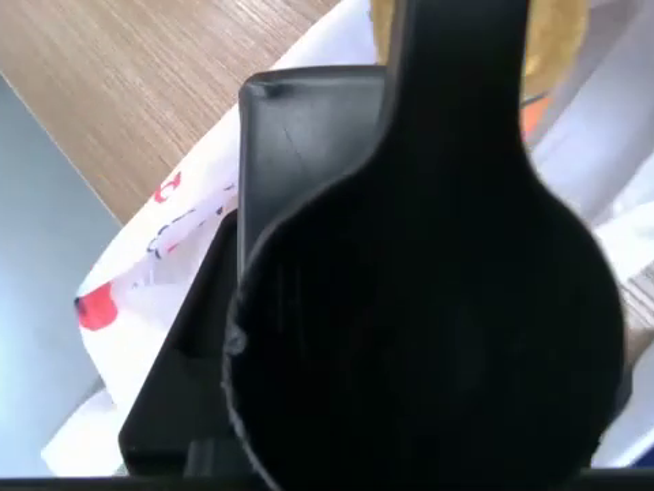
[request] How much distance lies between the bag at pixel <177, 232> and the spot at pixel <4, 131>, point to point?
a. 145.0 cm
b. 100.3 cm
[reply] a. 145.0 cm
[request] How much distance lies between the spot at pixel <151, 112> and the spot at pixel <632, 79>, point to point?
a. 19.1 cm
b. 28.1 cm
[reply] b. 28.1 cm
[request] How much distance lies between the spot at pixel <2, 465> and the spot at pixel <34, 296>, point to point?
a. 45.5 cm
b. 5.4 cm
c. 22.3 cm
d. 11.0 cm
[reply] a. 45.5 cm
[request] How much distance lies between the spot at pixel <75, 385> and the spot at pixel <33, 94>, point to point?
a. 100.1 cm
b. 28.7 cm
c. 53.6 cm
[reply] a. 100.1 cm
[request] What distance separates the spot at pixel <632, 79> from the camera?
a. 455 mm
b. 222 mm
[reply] b. 222 mm
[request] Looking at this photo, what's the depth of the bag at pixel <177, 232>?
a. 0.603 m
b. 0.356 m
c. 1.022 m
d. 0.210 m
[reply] d. 0.210 m
